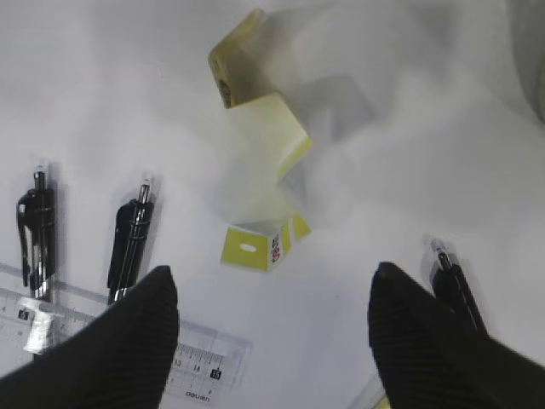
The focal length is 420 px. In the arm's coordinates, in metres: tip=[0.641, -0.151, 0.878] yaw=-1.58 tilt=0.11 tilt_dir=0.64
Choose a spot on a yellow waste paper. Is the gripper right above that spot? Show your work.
Yellow waste paper: pixel (260, 170)
Going straight down, the gripper lands at: (278, 183)
Offset right in the picture ≈ -0.009 m
Offset up in the picture ≈ 0.006 m
Picture right, in the arm's axes = (cos(yaw), sin(yaw)) = (cos(-1.58), sin(-1.58)) = (-0.009, -1.000)
Picture up, in the arm's axes = (-sin(yaw), cos(yaw)) = (1.000, -0.009)
Move = offset right · picture right + offset up · picture up = -0.009 · (-0.009, -1.000) + 0.006 · (1.000, -0.009) = (0.006, 0.009) m
New position = tip + move = (0.641, -0.151) + (0.006, 0.009) = (0.647, -0.142) m
Distance to move = √(0.006² + 0.009²) = 0.011 m
Lined up (within 0.02 m)? 0.011 < 0.02, so yes
